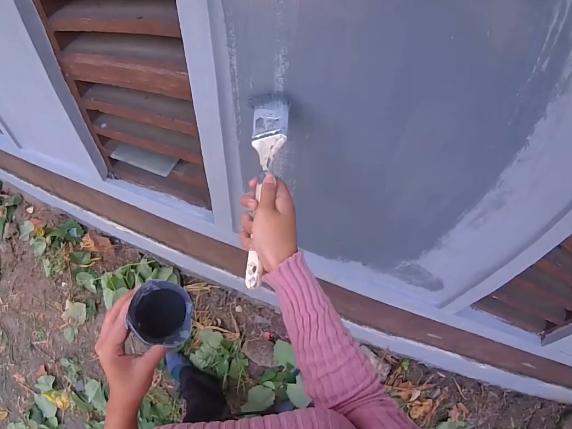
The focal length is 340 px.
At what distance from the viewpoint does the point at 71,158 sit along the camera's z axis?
2.743 feet

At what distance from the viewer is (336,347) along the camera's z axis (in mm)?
346

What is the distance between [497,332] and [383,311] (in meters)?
0.385

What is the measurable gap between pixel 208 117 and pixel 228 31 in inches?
6.55

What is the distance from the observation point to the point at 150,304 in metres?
0.383

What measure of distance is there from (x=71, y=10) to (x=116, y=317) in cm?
57.5

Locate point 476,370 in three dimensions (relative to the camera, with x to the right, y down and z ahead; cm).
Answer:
(83.5, 62.7, 114.7)

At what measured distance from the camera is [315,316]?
0.347 meters

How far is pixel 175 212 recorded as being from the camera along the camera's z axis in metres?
0.890

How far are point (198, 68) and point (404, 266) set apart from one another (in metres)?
0.561

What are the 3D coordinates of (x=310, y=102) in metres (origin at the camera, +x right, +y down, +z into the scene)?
(0.037, -0.153, 0.447)

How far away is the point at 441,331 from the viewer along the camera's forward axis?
3.130ft

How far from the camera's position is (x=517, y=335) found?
2.687 ft

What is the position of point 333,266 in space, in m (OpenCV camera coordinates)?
(0.116, 0.123, 0.798)

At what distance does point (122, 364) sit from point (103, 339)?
0.113ft

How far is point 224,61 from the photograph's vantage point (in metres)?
0.429

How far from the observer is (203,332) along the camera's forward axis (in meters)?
1.249

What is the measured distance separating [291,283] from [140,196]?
69.5cm
